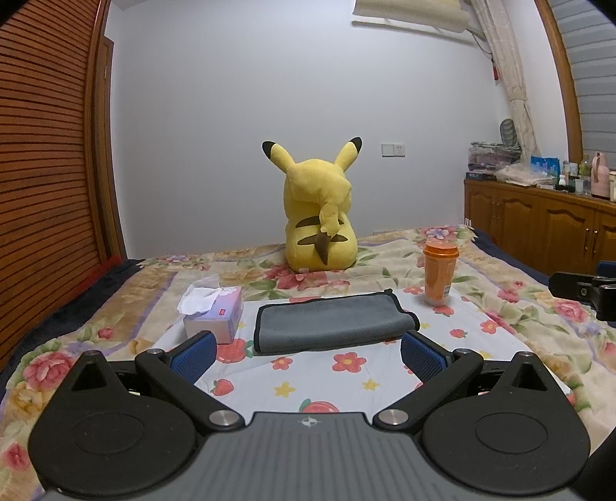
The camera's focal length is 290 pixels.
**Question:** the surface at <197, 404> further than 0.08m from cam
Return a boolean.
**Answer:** false

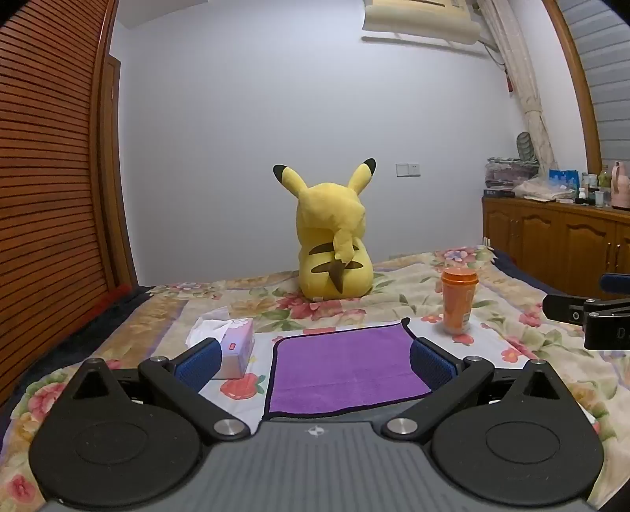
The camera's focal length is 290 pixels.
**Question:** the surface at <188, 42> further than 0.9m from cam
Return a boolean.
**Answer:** true

